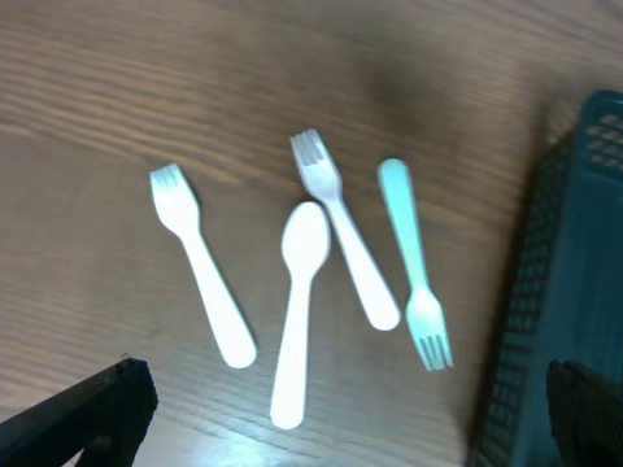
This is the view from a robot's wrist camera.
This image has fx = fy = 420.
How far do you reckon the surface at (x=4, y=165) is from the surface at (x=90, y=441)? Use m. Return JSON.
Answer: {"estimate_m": 0.323}
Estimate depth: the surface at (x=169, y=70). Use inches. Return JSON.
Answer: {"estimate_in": 13.5}
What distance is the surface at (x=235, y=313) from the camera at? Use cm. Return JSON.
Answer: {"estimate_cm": 31.0}
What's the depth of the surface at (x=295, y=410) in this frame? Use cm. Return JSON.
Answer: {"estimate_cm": 29.9}
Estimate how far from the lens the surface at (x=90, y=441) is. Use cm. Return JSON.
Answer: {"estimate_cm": 8.0}
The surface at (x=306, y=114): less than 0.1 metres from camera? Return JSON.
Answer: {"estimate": false}
